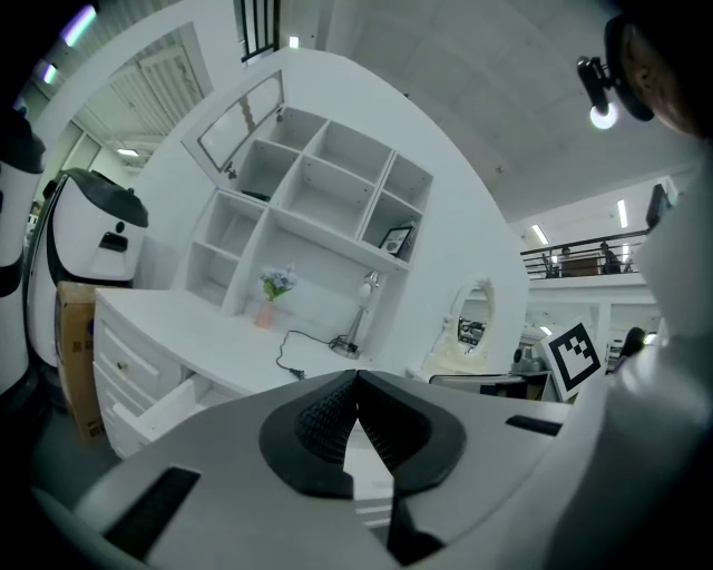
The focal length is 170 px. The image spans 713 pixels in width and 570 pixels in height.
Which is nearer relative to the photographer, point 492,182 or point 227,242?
point 227,242

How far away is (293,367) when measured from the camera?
0.465m

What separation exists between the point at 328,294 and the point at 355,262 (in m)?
0.243

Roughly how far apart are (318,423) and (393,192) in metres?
1.189

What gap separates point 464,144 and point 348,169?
462.0 centimetres

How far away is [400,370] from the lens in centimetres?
100.1

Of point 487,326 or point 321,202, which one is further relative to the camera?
point 487,326

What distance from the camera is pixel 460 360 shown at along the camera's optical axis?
1.088 meters

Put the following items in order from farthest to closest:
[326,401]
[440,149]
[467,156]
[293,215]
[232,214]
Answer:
[467,156] → [440,149] → [232,214] → [293,215] → [326,401]

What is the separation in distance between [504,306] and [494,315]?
0.737ft

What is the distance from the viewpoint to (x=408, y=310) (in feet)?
3.313

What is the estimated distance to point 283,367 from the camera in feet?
1.430

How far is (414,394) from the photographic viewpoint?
0.236ft

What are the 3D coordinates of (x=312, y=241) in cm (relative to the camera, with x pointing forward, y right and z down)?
(89.5, -23.7, -25.1)

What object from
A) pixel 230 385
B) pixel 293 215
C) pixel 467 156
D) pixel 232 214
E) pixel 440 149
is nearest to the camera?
pixel 230 385

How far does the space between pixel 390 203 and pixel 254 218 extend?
2.371 ft

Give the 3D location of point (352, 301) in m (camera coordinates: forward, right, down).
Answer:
(0.953, -0.016, 0.085)

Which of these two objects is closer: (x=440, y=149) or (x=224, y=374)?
(x=224, y=374)

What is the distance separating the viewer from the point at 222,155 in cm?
47.8

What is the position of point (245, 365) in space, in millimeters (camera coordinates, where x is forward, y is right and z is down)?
(357, -276, 200)

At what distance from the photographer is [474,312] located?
4.084ft

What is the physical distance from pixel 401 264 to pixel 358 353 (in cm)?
47.7

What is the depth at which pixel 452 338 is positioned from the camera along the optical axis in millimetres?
1069
